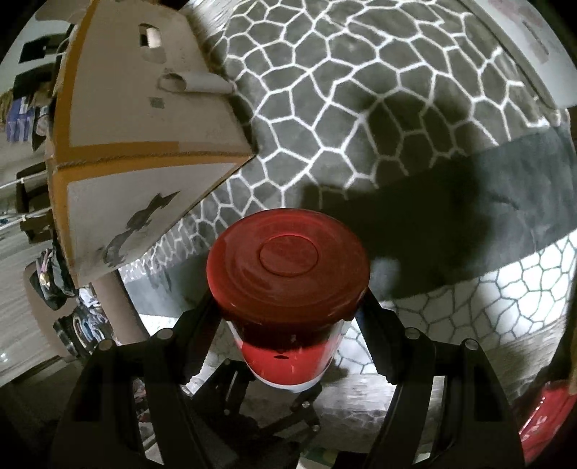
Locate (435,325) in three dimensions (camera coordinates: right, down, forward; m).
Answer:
(0.134, 0.081, 0.158)

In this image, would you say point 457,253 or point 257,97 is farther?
point 257,97

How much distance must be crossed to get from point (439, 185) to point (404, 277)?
3.07 inches

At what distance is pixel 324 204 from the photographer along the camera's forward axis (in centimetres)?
17.7

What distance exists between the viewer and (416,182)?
0.138 metres

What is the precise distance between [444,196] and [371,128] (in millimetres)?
72

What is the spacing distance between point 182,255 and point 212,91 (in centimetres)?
22.1

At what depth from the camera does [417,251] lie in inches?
5.99

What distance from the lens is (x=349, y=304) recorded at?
8.3 cm

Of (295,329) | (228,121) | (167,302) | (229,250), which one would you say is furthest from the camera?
(167,302)

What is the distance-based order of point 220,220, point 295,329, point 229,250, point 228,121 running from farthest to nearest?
point 220,220, point 228,121, point 229,250, point 295,329

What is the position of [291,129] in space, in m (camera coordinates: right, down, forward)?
(0.004, -0.087, 0.169)

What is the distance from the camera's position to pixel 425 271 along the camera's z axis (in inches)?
6.00

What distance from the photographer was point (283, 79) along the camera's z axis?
0.514 feet

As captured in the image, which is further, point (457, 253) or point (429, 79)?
point (457, 253)

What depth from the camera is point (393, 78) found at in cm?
11.9

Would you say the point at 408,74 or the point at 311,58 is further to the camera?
the point at 311,58

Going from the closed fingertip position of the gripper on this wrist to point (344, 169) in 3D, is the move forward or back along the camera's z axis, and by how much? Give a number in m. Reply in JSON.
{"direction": "forward", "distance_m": 0.031}

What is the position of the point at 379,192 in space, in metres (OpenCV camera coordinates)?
(0.068, -0.032, 0.153)

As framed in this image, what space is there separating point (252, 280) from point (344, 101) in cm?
14.2

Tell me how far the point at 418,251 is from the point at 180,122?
7.70 inches

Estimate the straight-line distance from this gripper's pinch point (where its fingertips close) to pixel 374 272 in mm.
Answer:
84

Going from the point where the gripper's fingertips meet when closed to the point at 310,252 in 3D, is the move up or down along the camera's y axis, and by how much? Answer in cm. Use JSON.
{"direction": "up", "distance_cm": 2.9}

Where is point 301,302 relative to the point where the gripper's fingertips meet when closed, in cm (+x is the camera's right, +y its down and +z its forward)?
(0.4, -1.1, -4.6)

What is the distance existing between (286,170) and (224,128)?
0.207 ft

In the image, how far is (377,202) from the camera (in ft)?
0.514

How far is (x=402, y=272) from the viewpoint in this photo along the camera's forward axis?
0.531 feet
